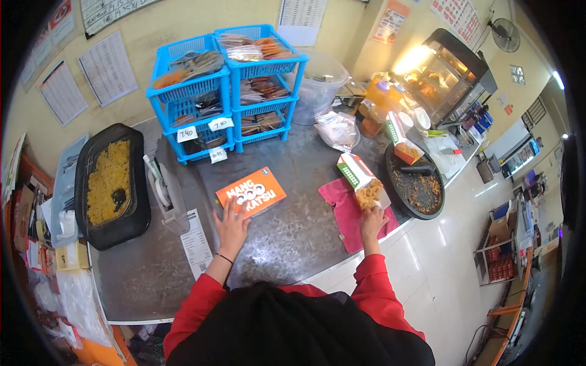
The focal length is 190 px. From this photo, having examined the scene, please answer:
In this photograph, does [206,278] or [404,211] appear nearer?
[206,278]

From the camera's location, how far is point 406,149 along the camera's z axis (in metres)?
0.68

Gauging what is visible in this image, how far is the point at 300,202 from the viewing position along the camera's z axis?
597 mm

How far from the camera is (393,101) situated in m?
0.69

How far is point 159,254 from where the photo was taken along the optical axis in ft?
1.44

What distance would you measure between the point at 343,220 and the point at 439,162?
76.8 cm

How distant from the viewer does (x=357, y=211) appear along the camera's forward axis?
2.008ft

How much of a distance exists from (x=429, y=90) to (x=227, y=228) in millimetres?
1190

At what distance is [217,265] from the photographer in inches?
15.94

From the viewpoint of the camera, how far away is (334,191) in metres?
0.63

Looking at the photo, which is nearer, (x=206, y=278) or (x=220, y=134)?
(x=206, y=278)

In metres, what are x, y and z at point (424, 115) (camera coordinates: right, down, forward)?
(0.726, -0.357, 0.775)

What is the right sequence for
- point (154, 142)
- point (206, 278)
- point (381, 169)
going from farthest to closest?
point (381, 169) → point (154, 142) → point (206, 278)

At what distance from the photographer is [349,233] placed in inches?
22.49

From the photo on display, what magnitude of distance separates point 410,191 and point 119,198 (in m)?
1.05

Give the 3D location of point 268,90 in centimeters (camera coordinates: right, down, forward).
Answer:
(-6.3, -27.9, 52.6)

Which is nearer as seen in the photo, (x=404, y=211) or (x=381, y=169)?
(x=404, y=211)

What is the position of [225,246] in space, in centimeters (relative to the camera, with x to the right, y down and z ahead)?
(-15.8, 16.2, 43.3)

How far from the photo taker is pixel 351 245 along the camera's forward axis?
0.56 m

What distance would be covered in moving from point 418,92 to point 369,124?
469 mm

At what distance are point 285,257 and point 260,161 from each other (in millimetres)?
321

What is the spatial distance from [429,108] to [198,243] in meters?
1.24

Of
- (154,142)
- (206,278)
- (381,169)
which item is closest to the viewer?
(206,278)
